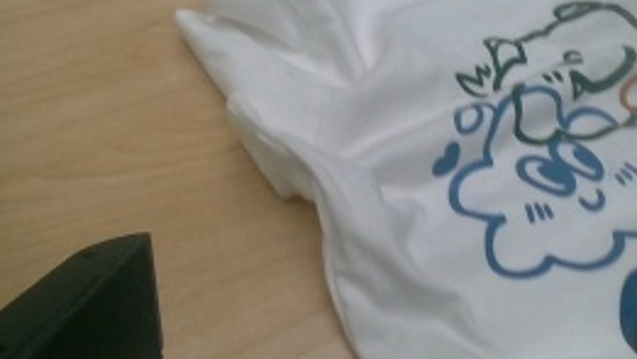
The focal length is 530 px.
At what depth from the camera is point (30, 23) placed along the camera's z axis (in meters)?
0.27

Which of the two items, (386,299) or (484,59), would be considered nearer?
(386,299)

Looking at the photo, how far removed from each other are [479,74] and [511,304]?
4.73 inches

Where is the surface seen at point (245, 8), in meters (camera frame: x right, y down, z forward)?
(-0.035, -0.081, 0.263)

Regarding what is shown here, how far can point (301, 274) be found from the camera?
0.617 feet

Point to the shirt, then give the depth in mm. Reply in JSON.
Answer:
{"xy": [506, 174], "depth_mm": 220}

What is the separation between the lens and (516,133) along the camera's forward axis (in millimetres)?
235

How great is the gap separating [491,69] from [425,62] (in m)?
0.03

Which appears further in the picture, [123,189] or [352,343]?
[123,189]

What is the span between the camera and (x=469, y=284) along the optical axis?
0.19m

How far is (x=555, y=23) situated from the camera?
11.17 inches

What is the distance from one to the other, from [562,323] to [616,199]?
0.214ft

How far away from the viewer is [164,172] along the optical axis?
213 millimetres

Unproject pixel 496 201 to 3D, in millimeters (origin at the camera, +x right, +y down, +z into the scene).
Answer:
(72, 9, 211)

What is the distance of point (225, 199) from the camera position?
206mm

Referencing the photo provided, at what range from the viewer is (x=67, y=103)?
234 mm

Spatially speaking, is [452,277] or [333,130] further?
[333,130]
